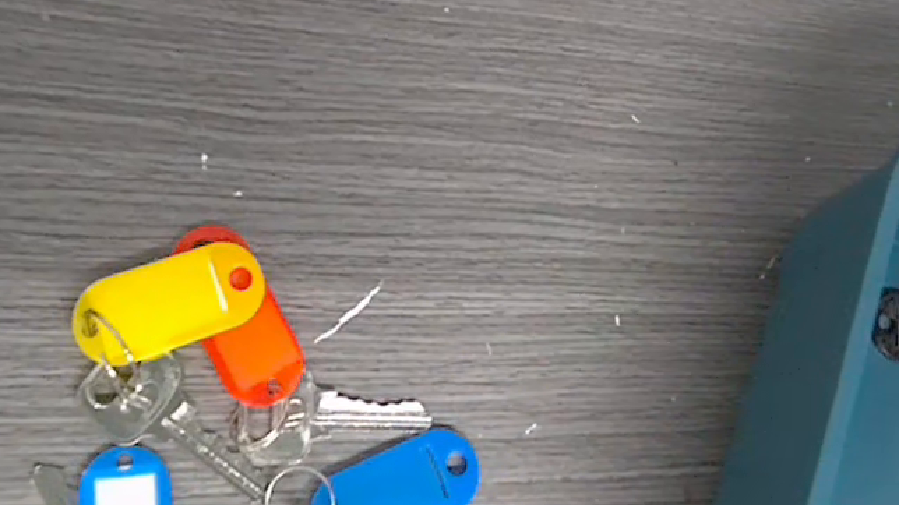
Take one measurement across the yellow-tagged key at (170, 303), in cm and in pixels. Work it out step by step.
Real span ≈ 5.0 cm
Opposite edges: (76, 336), (262, 272)
Apparent span = √((262 - 76)² + (336 - 272)²) = 197 px
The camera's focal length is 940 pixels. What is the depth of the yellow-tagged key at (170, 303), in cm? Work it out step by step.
Distance from the camera = focal length · real span / apparent span = 940 · 5.0 / 197 = 23.9 cm
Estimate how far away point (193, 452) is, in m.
0.243
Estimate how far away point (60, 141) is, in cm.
25.1
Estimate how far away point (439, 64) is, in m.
0.290
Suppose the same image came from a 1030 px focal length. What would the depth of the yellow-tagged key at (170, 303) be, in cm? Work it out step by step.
Distance from the camera = focal length · real span / apparent span = 1030 · 5.0 / 197 = 26.1 cm
